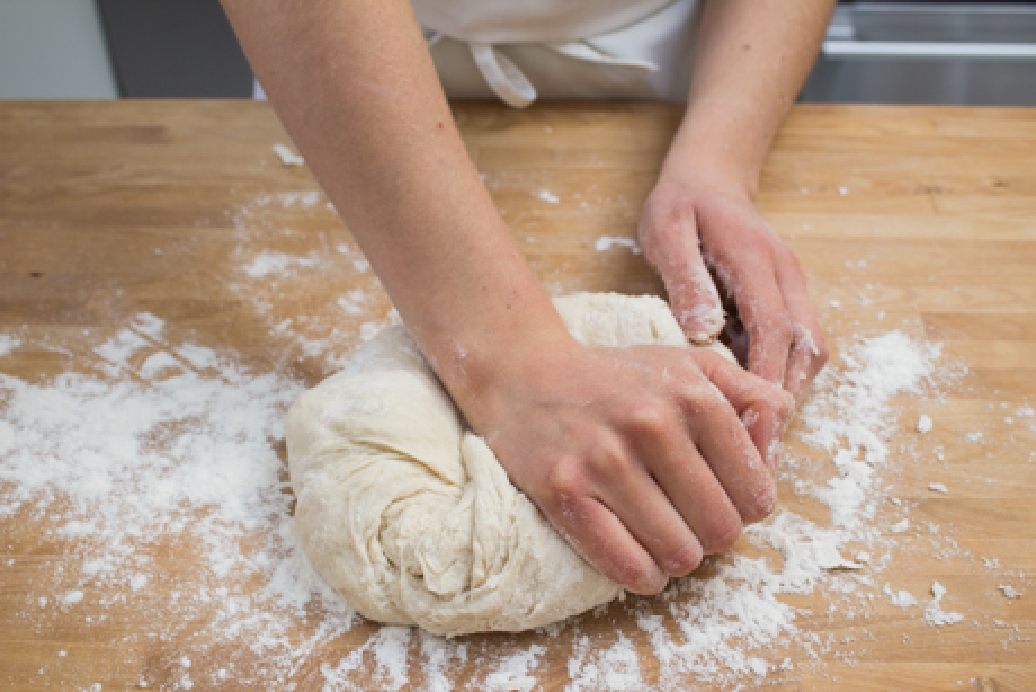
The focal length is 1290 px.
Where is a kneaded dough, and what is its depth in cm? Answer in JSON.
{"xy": [440, 488], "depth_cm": 68.5}
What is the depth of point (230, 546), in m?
0.71
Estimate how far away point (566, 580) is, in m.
0.65
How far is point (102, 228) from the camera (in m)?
0.91
